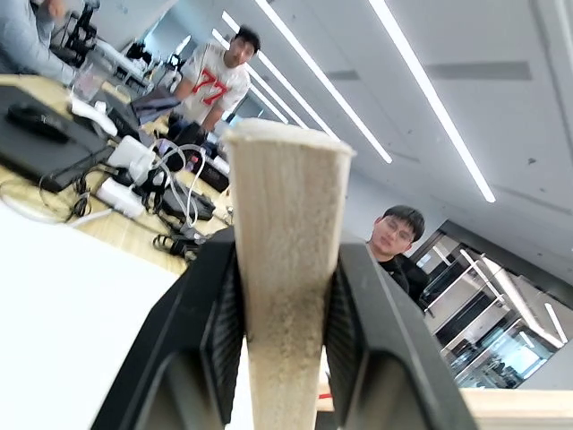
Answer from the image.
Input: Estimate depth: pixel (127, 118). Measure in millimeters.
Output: Maybe 1052 mm.
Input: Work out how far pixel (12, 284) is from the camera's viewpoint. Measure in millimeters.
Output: Looks like 296 mm.
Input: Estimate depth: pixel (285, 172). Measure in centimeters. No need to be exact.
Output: Somewhere near 6 cm.
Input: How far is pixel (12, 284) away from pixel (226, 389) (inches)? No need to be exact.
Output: About 15 in.
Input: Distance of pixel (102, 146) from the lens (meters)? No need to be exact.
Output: Depth: 0.72 m.
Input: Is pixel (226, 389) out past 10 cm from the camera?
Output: No.
